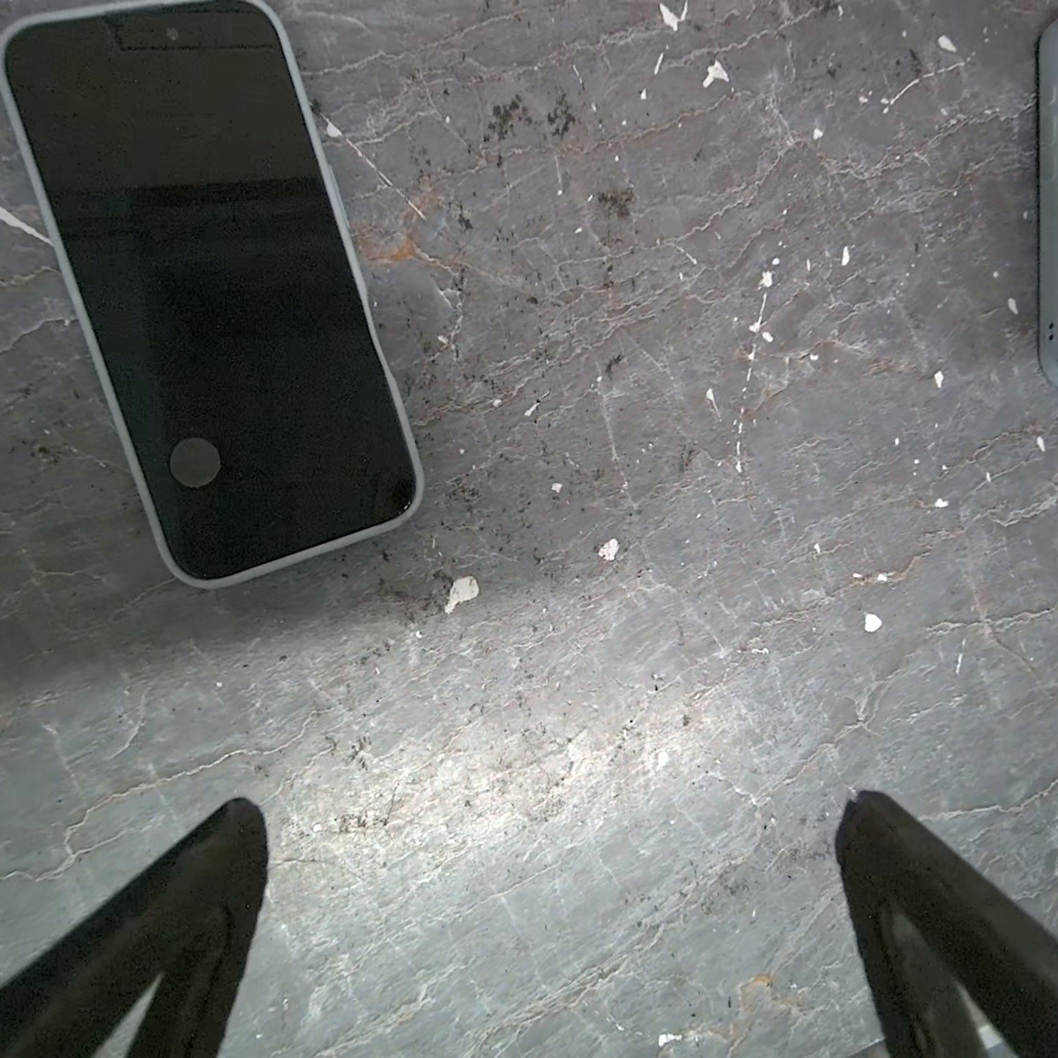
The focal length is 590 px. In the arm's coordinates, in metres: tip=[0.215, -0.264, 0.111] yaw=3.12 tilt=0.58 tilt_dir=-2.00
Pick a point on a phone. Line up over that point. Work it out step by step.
Phone: pixel (153, 97)
Where the gripper would land: (469, 690)
Offset right in the image ≈ -0.089 m
Offset up in the image ≈ 0.159 m
Image right, in the arm's axes = (cos(yaw), sin(yaw)) = (cos(3.12), sin(3.12)) = (-1.000, 0.022)
Image up, in the arm's axes = (-sin(yaw), cos(yaw)) = (-0.022, -1.000)
Move = offset right × image right + offset up × image up = -0.089 × (-1.000, 0.022) + 0.159 × (-0.022, -1.000) = (0.086, -0.161) m
Target = tip + move = (0.215, -0.264) + (0.086, -0.161) = (0.301, -0.425) m
Distance to move = √(0.086² + (-0.161)²) = 0.183 m
Already lined up (within 0.02 m)? 0.183 ≥ 0.02, so no
